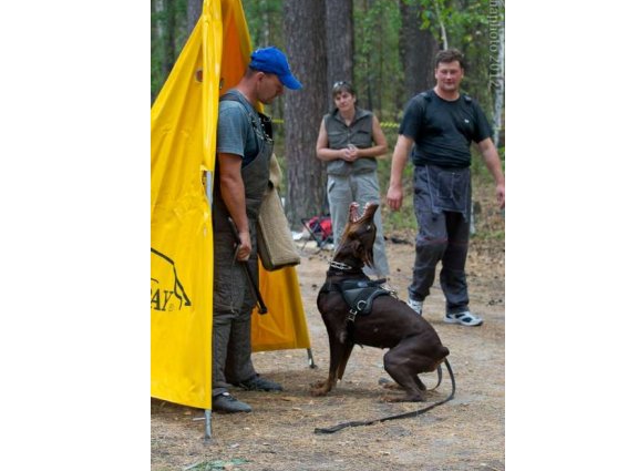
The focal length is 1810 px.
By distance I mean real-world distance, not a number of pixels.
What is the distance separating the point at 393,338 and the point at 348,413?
2.28 ft

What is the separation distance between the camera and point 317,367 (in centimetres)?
1347

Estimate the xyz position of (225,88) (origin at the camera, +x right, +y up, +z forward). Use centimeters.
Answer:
(-59, 97, 1197)

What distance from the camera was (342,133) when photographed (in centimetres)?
1847

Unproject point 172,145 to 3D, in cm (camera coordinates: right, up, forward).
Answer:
(-85, 54, 1088)

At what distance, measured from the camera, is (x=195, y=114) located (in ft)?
35.8

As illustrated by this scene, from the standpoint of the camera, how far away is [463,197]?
50.7 feet

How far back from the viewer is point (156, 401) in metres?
11.2

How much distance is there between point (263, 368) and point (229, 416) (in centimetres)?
274

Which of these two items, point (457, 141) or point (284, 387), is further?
point (457, 141)

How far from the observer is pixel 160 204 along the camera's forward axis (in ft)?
35.5

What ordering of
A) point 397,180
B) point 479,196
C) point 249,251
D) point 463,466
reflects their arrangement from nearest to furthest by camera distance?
point 463,466
point 249,251
point 397,180
point 479,196

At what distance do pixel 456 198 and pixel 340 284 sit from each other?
14.1 ft

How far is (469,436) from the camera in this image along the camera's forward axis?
9.95 metres

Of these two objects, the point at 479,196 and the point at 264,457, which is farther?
the point at 479,196

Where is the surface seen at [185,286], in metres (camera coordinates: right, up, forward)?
(-0.74, -0.29, 10.40)

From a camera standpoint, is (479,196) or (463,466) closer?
(463,466)

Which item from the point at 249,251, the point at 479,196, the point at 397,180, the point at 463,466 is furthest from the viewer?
the point at 479,196

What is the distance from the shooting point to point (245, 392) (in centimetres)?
1189

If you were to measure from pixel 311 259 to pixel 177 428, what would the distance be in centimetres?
1367

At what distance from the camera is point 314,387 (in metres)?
11.8

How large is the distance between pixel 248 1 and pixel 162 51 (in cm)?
561

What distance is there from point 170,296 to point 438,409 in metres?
1.81
